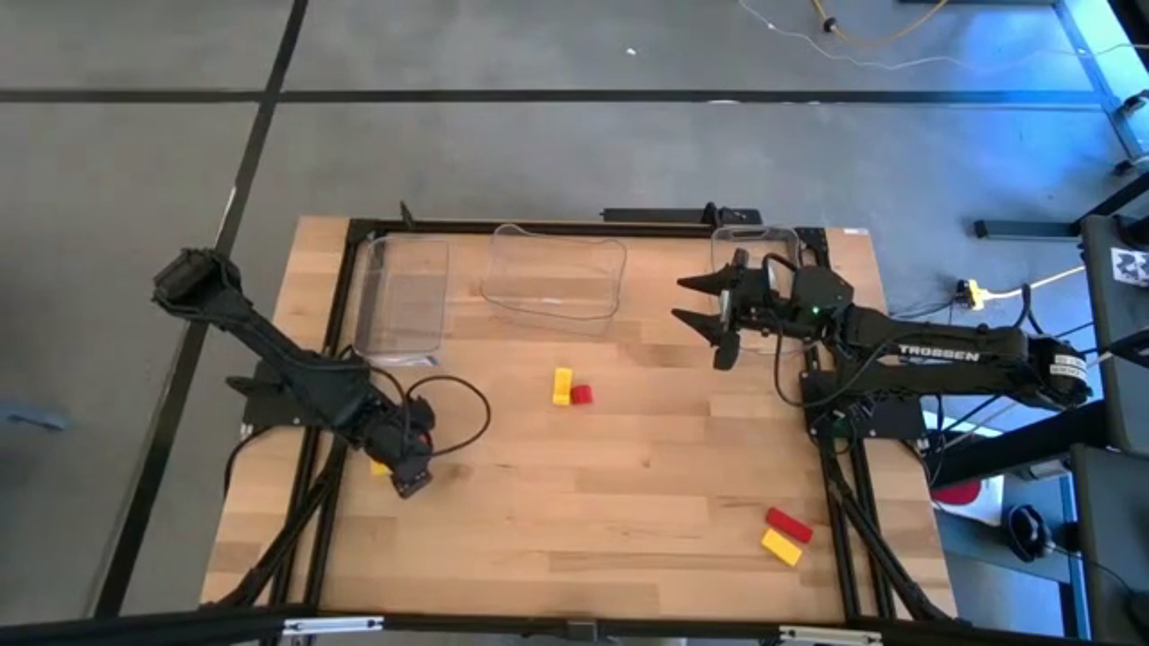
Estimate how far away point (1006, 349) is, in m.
0.709
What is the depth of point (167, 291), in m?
0.706
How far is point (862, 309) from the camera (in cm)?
80.3
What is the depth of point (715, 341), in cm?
83.2
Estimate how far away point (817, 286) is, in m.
0.744
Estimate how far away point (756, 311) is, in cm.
76.4
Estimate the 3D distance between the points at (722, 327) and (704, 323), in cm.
2.6
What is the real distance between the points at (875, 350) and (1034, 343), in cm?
20.0
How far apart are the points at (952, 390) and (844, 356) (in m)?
0.178
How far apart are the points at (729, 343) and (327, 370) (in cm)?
54.1
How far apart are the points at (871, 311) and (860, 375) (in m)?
0.149
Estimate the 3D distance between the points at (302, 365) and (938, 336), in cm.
83.1
